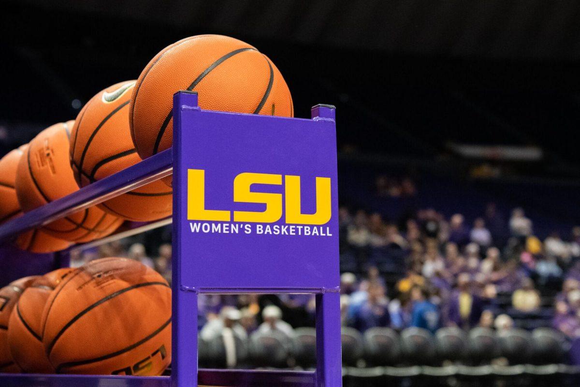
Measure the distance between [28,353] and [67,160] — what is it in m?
0.76

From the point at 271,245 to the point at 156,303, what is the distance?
81cm

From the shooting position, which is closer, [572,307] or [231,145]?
[231,145]

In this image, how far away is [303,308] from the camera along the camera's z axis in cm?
1040

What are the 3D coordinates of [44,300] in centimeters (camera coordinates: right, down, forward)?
(-88, 39, 287)

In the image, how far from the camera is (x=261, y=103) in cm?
225

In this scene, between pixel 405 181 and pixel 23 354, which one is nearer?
pixel 23 354

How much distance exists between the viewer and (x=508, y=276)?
12867mm

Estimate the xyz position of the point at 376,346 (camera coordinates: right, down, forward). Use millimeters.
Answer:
(1033, 1831, 9562)

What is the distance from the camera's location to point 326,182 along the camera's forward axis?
79.6 inches

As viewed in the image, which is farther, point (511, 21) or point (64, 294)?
point (511, 21)

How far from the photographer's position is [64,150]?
312cm

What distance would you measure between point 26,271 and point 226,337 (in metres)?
5.34

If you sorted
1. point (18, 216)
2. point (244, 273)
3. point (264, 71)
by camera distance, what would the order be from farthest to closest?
point (18, 216) > point (264, 71) > point (244, 273)

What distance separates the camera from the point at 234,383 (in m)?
2.51

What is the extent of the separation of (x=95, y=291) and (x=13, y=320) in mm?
524

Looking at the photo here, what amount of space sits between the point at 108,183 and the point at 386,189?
1531 cm

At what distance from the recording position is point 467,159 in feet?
64.4

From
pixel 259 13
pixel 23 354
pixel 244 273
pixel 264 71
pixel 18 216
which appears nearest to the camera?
pixel 244 273

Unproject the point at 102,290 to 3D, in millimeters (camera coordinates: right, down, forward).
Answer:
(-608, 314, 2588)

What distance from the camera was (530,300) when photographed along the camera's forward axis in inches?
482

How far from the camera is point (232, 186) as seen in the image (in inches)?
75.3

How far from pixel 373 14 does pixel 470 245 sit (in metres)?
5.55
